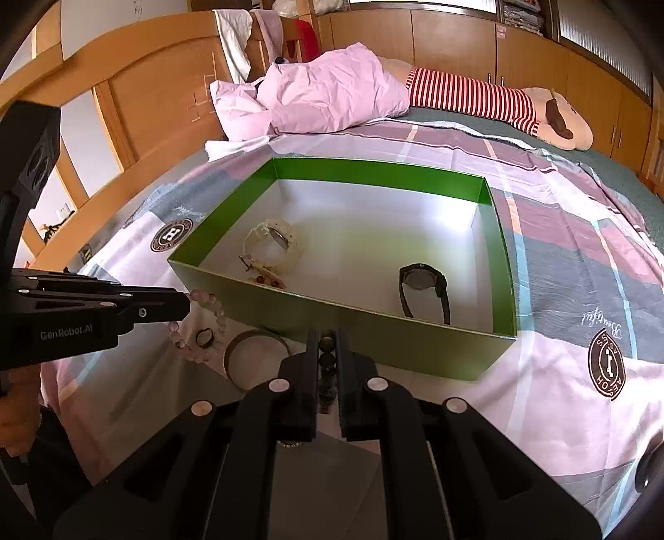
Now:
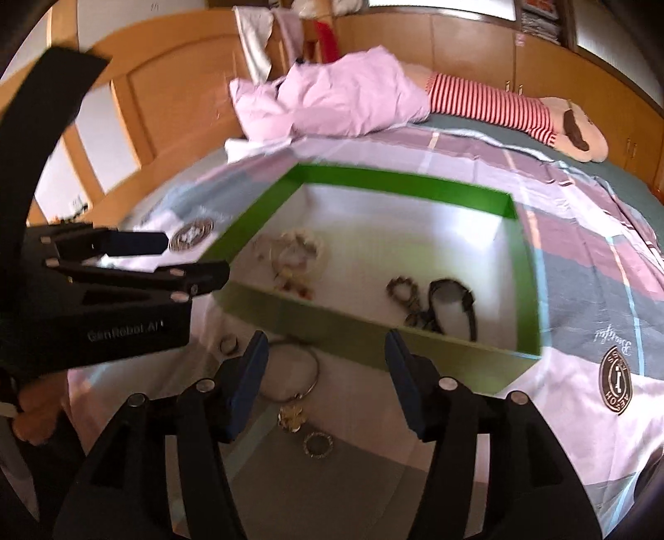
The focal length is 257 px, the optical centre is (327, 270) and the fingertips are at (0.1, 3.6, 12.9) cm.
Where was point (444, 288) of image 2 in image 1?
[415, 274]
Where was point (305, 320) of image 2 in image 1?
[279, 309]
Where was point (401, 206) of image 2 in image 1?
[378, 196]
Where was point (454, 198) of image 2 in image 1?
[430, 187]
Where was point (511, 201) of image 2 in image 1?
[486, 186]
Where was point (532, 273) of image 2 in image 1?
[505, 254]
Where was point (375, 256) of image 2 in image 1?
[351, 245]
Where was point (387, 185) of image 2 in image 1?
[363, 176]
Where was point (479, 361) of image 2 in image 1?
[454, 345]
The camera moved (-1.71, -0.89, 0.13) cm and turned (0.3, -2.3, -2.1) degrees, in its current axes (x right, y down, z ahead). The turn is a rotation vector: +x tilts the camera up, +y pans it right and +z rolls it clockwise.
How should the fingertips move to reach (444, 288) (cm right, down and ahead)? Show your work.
In image 1: (415, 274)
Lens distortion: too large to triangulate
Depth ≈ 21.2 cm
Right of the camera ≈ 10.5 cm
Down from the camera ≈ 1.6 cm
From the fingertips = (right, down, depth) − fingertips = (10.5, 1.6, 21.2) − (0.1, 3.6, 12.9) = (10.4, -2.0, 8.3) cm
Would closing now pinch that exact spot? no
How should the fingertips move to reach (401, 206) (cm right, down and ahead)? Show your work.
In image 1: (378, 196)
Lens distortion: too large to triangulate
Depth ≈ 30.3 cm
Right of the camera ≈ 9.3 cm
Down from the camera ≈ -8.0 cm
From the fingertips = (right, down, depth) − fingertips = (9.3, -8.0, 30.3) − (0.1, 3.6, 12.9) = (9.2, -11.6, 17.4) cm
Would closing now pinch that exact spot? no
